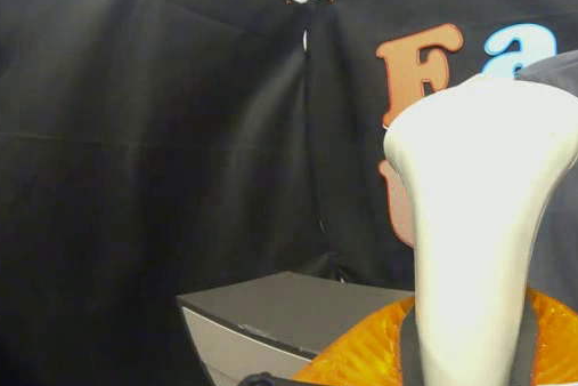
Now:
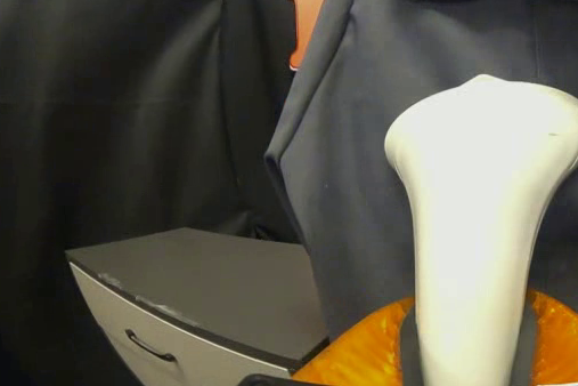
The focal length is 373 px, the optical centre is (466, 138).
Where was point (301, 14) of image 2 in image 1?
[393, 75]
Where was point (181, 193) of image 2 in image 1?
[268, 234]
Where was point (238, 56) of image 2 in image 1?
[326, 107]
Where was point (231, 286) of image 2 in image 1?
hidden
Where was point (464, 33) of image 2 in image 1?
out of view
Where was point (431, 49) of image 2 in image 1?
out of view
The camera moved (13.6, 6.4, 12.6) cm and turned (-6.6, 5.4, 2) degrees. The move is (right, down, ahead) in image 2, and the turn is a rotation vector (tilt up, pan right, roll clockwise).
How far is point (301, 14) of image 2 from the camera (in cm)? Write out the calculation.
In image 1: (393, 75)
Lens distortion: too large to triangulate
Depth by eye ≈ 98.4 cm
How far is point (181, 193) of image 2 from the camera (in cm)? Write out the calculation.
In image 1: (268, 234)
Lens distortion: too large to triangulate
Depth by eye ≈ 83.4 cm
